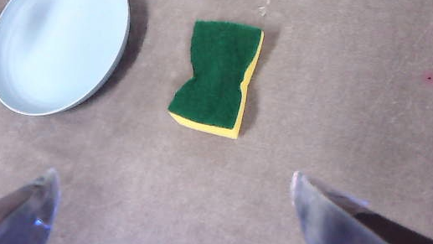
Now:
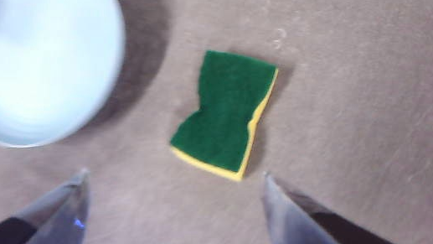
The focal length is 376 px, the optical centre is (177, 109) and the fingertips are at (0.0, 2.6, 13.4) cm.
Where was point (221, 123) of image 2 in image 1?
[214, 85]
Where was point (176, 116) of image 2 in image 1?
[173, 87]
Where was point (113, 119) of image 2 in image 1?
[114, 95]
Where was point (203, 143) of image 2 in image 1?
[198, 106]
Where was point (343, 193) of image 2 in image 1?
[333, 139]
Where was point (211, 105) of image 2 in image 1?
[204, 71]
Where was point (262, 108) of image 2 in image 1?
[252, 70]
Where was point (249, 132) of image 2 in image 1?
[241, 92]
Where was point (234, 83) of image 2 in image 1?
[223, 48]
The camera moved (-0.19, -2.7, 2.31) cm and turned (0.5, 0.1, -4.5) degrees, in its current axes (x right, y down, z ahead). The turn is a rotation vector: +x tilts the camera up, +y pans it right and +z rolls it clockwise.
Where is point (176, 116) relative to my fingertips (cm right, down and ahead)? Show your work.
Same point in image 1: (173, 87)
Lens distortion: small
Without the rotation = (173, 87) rotated by (-0.5, -0.1, 4.5) degrees = (174, 90)
Shift in y = 90 − 116 = -26 px
Pixels from centre = 90 − 109 = -19 px
Depth = (focal length × move down − pixels from centre × move ahead) ÷ shift = (376 × (-2.7) − (-19) × 2.31) ÷ (-26) = (-1015.2 − (-43.89)) ÷ (-26) = -971.31 ÷ (-26) = 37.4 cm
Right of the camera = (x − centre x) × depth ÷ focal length = (176 − 177) × 37.4 ÷ 376 = -0.1 cm
Down from the camera = (y − centre y) × depth ÷ focal length = (116 − 109) × 37.4 ÷ 376 = 0.7 cm
Offset = (right, down, depth) − fingertips = (-0.1, 0.7, 37.4) − (0.0, 2.6, 13.4) = (-0.1, -1.9, 24.0) cm
If I closed now, would that point be between the fingertips? no
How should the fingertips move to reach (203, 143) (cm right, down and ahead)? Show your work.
Same point in image 1: (198, 106)
Lens distortion: small
Without the rotation = (198, 106) rotated by (-0.5, -0.1, 4.5) degrees = (197, 111)
Shift in y = 111 − 143 = -32 px
Pixels from centre = 111 − 109 = 2 px
Depth = (focal length × move down − pixels from centre × move ahead) ÷ shift = (376 × (-2.7) − 2 × 2.31) ÷ (-32) = (-1015.2 − 4.62) ÷ (-32) = -1019.82 ÷ (-32) = 31.9 cm
Right of the camera = (x − centre x) × depth ÷ focal length = (203 − 177) × 31.9 ÷ 376 = 2.2 cm
Down from the camera = (y − centre y) × depth ÷ focal length = (143 − 109) × 31.9 ÷ 376 = 2.9 cm
Offset = (right, down, depth) − fingertips = (2.2, 2.9, 31.9) − (0.0, 2.6, 13.4) = (2.2, 0.3, 18.5) cm
If I closed now, would that point be between the fingertips? no
